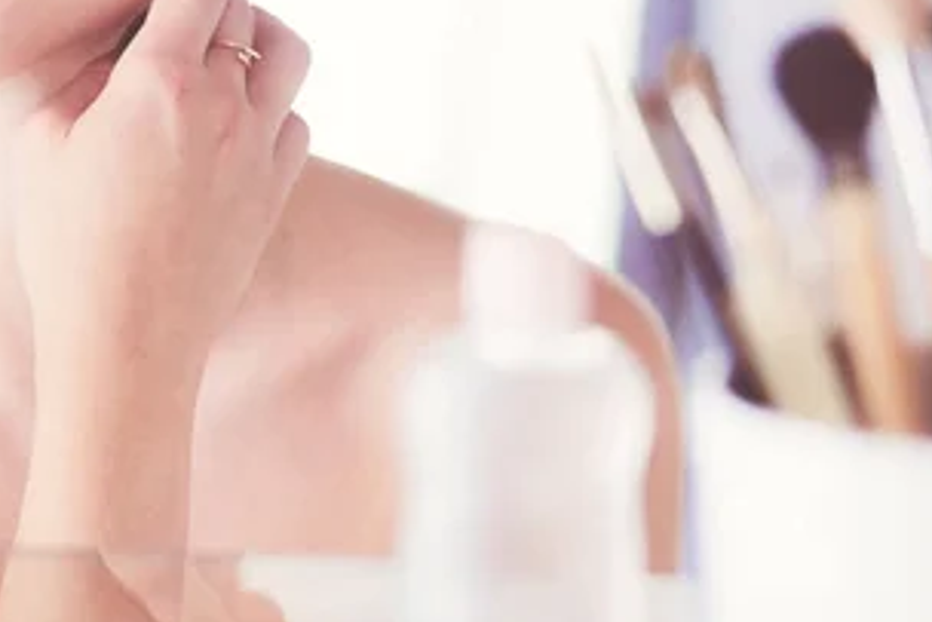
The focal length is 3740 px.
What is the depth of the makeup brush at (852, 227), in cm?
108.8
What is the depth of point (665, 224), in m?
1.109
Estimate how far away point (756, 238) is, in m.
1.080
